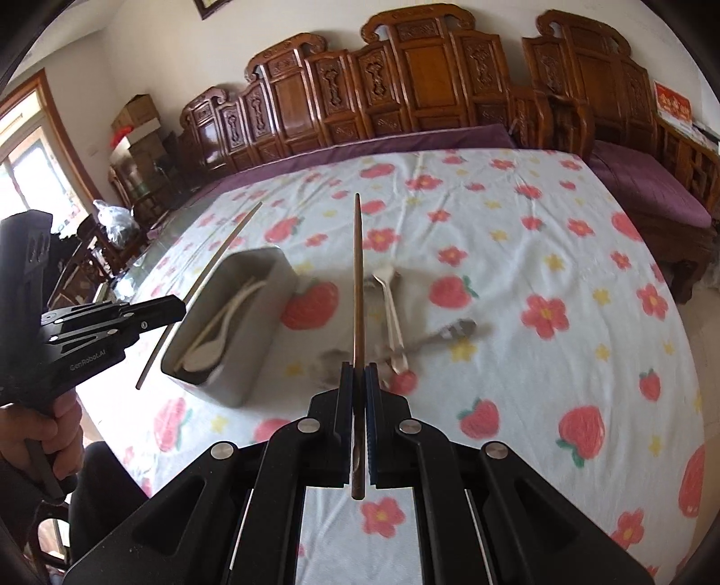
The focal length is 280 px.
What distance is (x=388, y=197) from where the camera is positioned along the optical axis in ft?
1.523

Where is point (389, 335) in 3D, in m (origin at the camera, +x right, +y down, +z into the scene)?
(0.031, 0.032, 0.280)

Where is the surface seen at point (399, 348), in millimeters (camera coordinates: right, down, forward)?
(39, 43, 263)

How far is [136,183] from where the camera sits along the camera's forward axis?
4.547 ft

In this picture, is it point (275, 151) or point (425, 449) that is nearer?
point (425, 449)

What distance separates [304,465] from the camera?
0.219 ft

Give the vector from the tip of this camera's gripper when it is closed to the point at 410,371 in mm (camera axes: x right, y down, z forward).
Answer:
(46, 25, 117)

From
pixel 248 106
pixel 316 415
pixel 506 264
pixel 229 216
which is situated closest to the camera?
pixel 316 415

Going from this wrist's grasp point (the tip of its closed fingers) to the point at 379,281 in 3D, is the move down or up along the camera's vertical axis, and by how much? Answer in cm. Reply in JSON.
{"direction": "up", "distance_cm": 6.2}

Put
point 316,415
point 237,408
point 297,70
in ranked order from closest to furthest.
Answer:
point 316,415, point 237,408, point 297,70

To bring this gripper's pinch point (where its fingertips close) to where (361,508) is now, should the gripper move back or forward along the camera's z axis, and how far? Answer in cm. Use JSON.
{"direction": "forward", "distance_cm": 4.6}

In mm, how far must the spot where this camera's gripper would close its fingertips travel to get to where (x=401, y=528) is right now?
140

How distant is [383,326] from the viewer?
0.289 meters

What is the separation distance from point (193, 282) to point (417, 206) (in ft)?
1.451

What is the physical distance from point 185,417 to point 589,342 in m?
0.460

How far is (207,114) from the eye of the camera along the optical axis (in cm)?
128.9

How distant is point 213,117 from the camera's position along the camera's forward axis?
4.255 feet

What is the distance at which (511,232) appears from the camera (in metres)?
0.324

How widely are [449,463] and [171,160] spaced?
2.179 m

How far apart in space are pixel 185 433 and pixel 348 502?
0.215m

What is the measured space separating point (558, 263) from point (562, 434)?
20.4 cm

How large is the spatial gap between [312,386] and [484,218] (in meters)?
0.320

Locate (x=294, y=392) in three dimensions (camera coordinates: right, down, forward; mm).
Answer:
(-64, 89, 264)

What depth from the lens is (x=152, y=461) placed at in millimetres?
239

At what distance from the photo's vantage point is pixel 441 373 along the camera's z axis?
0.235 metres

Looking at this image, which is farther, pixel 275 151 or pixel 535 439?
pixel 275 151

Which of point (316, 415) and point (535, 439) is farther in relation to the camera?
point (535, 439)
